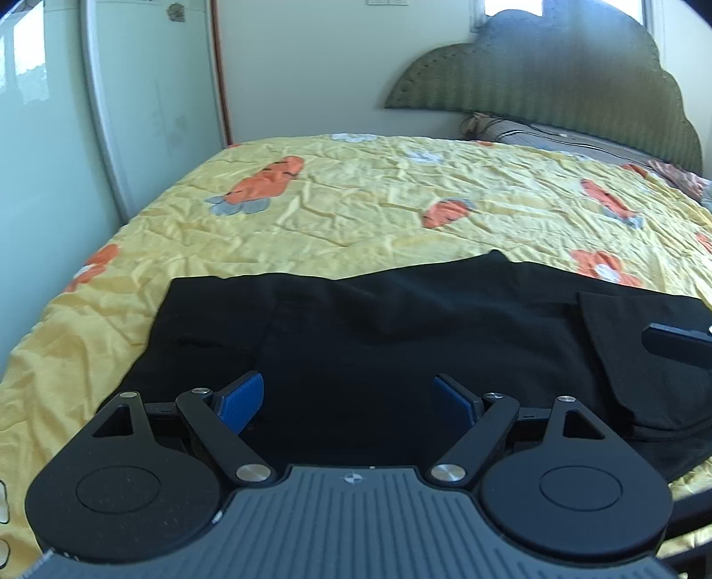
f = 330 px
i need the depth for the spot at (342, 428)
In centimetres, please.
Answer:
Around 16.3 cm.
i need the depth for the spot at (143, 251)
In centimetres, please.
Answer:
Around 31.5 cm.
i need the depth for the spot at (423, 91)
In centimetres, please.
Answer:
Around 119.1 cm.
i need the depth for the spot at (438, 317)
In centimetres, please.
Answer:
Around 22.0 cm.
i need the depth for the spot at (316, 305)
In centimetres, please.
Answer:
Around 22.3 cm.
i need the depth for the spot at (228, 169)
In centimetres, please.
Answer:
Around 52.9 cm.
